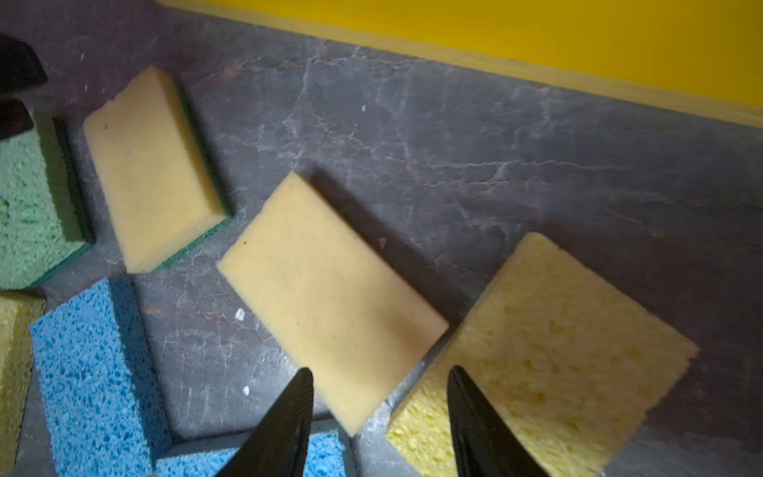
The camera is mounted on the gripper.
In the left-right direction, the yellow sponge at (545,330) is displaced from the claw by 0.08 m to the right.
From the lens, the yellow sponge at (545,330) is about 0.12 m away.
